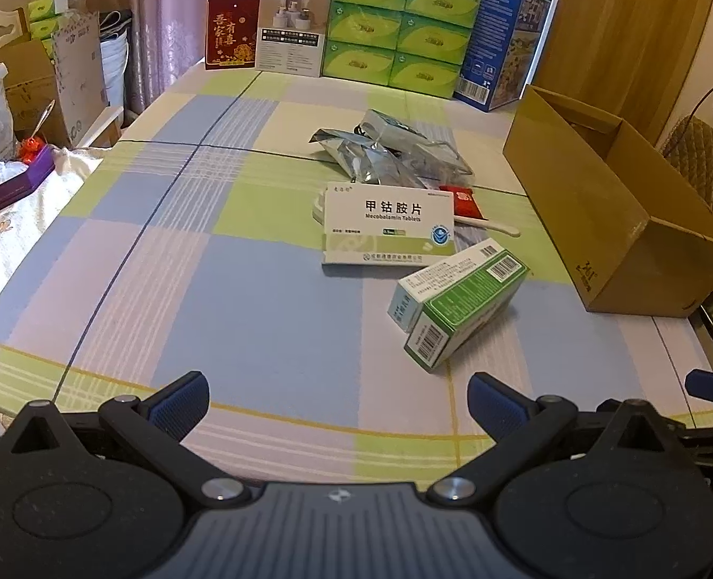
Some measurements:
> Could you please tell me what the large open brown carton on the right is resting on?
The checked tabletop
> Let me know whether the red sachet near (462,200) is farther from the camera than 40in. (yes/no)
no
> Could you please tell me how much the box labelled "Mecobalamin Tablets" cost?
I'm sorry, but the photo doesn't show what that box cost.
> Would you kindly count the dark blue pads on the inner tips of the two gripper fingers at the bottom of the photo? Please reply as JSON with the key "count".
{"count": 2}
